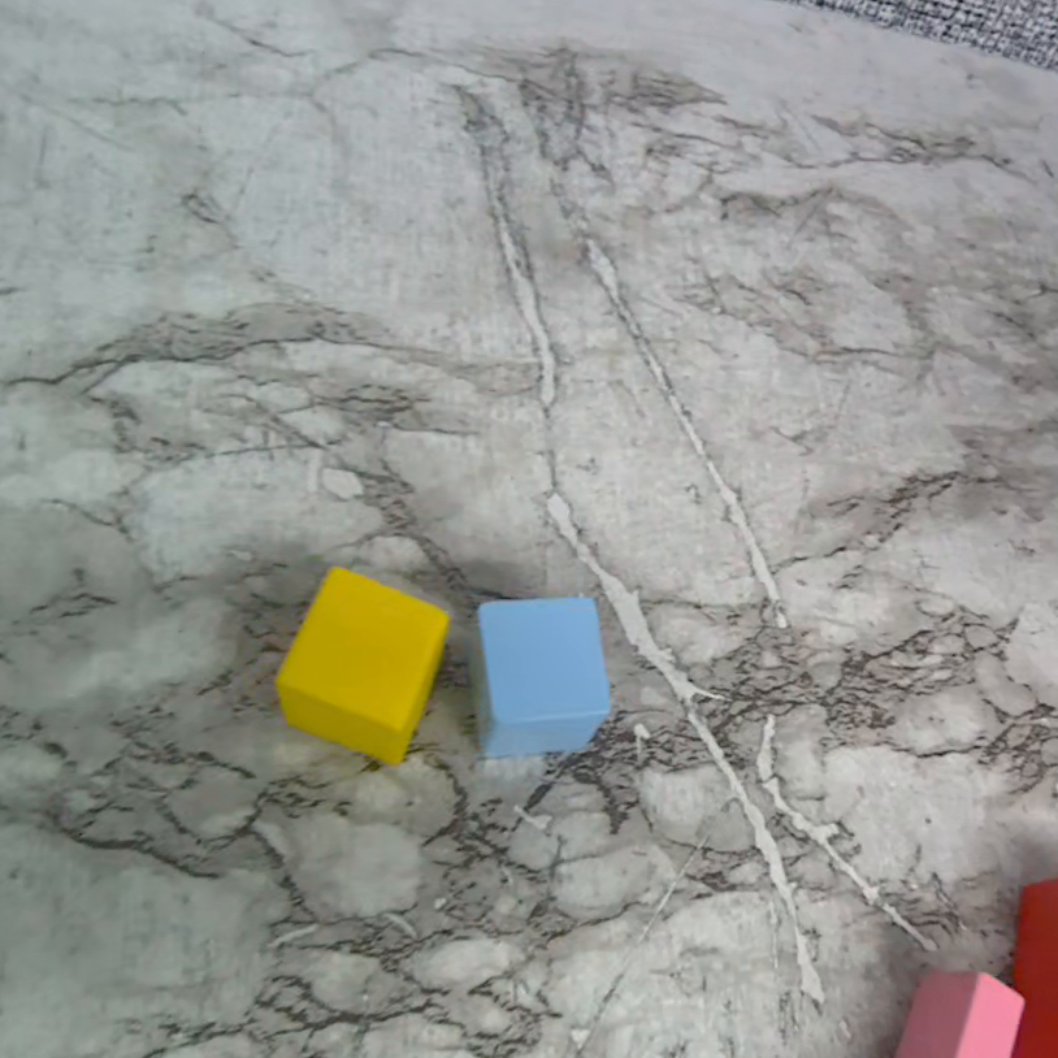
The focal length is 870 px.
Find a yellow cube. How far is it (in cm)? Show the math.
Location: (358, 671)
Edges: (296, 639), (429, 691)
Span in the image = sqrt((429 - 296)^2 + (691 - 639)^2) = 143 px
Real span: about 3.1 cm
Depth = focal length * real span / span in the image = 870 * 3.1 / 143 = 18.9 cm
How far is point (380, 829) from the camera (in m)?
0.21
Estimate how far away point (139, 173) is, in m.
0.25
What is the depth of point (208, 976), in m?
0.19
